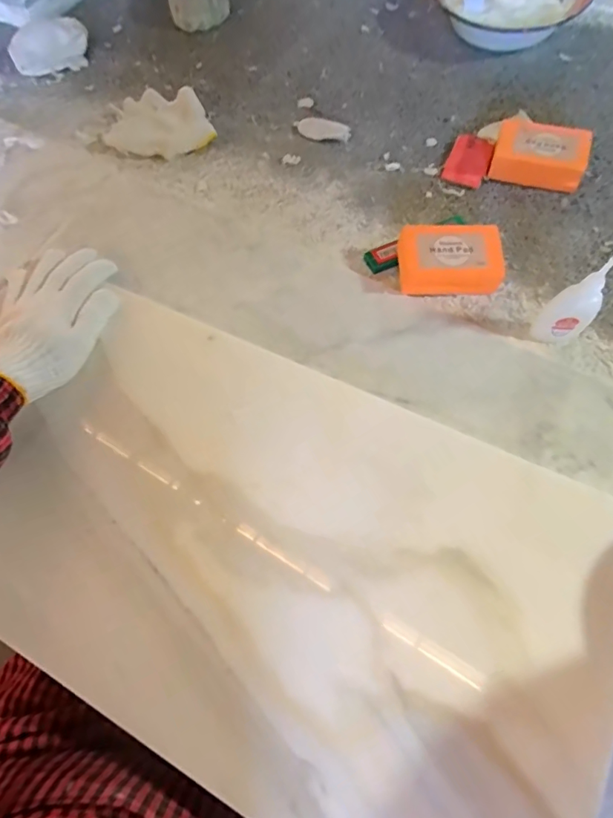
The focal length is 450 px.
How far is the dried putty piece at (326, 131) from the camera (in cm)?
54.2
